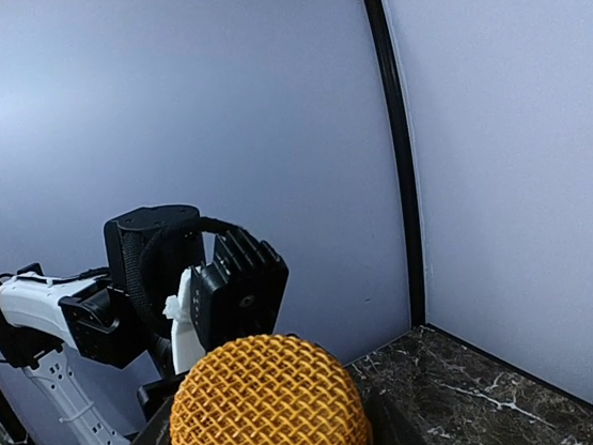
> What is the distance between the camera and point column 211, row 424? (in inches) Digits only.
2.5
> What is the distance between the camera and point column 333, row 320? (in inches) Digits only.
32.9
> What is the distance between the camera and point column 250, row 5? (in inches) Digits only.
25.3
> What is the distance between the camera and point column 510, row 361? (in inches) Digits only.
27.0
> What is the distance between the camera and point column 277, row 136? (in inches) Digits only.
28.0
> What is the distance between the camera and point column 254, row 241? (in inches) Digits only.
5.8
